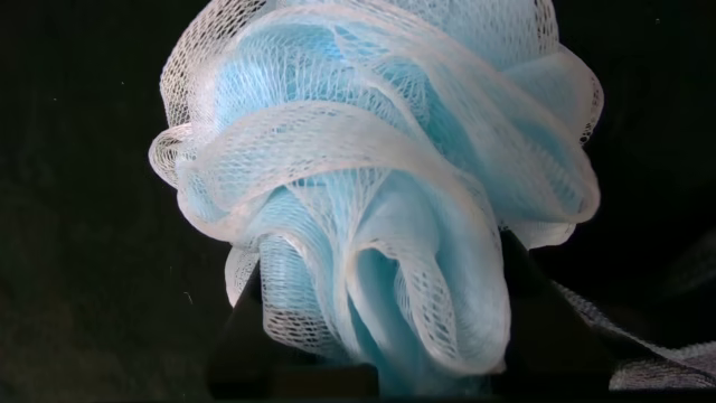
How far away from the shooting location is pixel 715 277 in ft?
0.424

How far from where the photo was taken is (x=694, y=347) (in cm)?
12.0

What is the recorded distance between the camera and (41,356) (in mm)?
239

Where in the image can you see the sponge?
[380,191]

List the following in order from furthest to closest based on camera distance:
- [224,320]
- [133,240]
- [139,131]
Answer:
[224,320]
[133,240]
[139,131]

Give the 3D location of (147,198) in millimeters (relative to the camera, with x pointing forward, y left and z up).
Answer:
(173, 98, 1)

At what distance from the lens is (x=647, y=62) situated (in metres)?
0.123

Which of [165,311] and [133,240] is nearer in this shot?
[133,240]

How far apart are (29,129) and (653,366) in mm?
286

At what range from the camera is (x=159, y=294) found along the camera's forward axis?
202mm

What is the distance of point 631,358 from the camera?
0.469 ft

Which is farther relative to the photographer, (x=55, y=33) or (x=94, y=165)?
(x=94, y=165)

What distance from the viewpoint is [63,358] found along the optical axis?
23.8 centimetres

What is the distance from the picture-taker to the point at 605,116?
0.433 feet

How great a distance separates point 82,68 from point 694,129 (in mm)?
239

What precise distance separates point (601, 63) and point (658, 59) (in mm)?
18

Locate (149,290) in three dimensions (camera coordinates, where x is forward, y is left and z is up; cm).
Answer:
(20.1, 11.3, -5.1)

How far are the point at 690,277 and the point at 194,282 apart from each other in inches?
8.72
